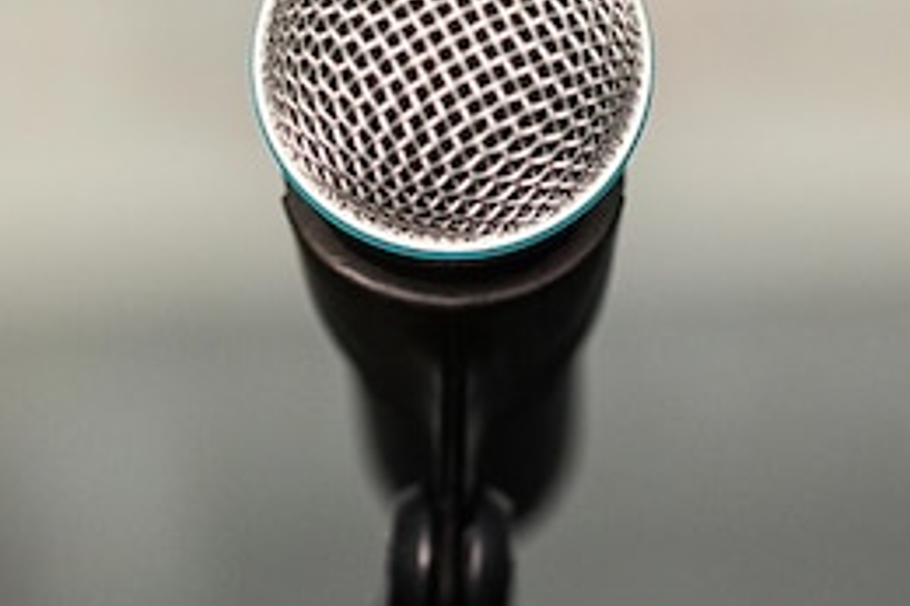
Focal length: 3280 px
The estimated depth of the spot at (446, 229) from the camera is 42.9 centimetres.
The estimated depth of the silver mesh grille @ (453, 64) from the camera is 42.1 centimetres.
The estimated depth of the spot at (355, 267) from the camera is 43.5 centimetres.
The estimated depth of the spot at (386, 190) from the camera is 42.6 centimetres.
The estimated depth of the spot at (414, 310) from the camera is 43.4 centimetres.
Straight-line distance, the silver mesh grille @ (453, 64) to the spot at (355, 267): 3.2 centimetres.
